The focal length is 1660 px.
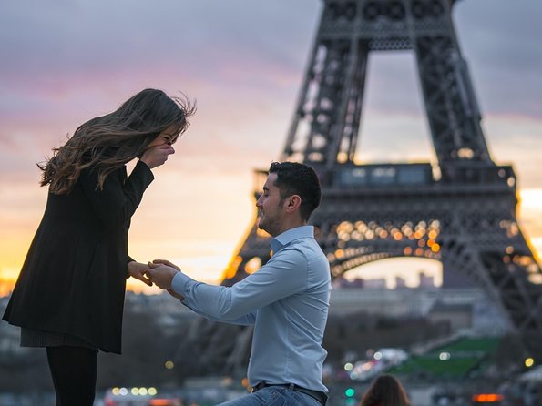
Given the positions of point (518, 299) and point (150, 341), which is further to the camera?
point (150, 341)

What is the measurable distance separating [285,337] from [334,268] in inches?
1689

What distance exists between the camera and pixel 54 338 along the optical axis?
6093mm

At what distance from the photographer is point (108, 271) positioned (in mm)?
6219

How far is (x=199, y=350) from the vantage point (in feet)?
168

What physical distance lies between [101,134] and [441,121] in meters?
41.3

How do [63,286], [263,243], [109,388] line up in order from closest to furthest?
[63,286] → [263,243] → [109,388]

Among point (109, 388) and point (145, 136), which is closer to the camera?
point (145, 136)

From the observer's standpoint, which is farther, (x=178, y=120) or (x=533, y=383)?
(x=533, y=383)

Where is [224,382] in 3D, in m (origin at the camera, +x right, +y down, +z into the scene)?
(-1.41, 5.45, 50.12)

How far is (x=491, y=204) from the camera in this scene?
47383 mm

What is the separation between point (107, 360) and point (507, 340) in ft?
65.6

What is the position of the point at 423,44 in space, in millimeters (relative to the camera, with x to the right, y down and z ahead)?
(4402, -4600, 47934)

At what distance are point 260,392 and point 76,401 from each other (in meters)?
0.72

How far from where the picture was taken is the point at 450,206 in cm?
4784

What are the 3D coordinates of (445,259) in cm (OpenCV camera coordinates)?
(506, 165, 4794)

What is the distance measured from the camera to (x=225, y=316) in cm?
645

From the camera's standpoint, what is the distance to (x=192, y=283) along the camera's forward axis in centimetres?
644

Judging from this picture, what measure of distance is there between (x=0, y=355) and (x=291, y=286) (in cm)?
7280

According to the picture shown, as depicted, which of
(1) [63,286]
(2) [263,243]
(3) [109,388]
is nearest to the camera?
(1) [63,286]

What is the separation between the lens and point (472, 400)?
51914mm

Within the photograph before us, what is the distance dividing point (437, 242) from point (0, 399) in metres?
22.7

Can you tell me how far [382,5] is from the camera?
48.4 m
